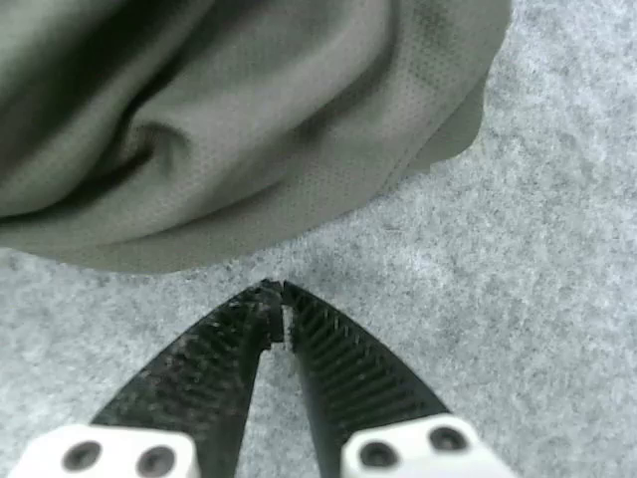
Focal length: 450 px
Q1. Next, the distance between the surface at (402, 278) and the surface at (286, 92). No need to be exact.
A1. 3 inches

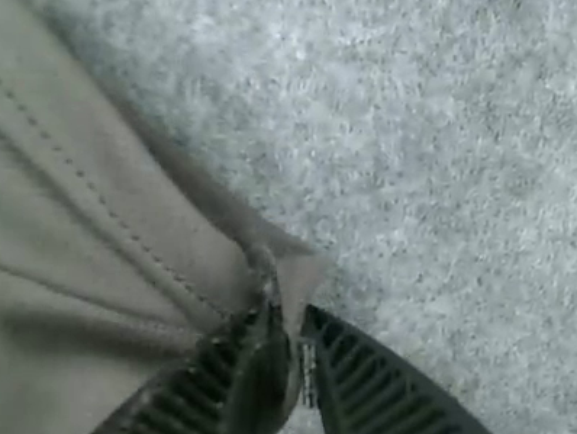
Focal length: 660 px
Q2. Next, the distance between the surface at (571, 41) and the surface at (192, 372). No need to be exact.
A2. 4 inches

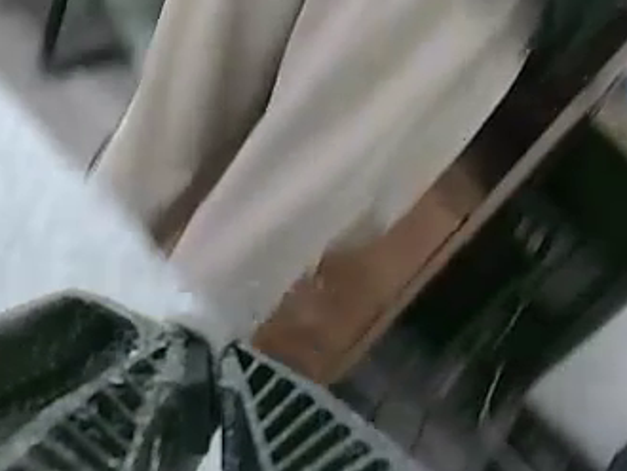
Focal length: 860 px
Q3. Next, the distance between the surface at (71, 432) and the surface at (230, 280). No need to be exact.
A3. 32 inches

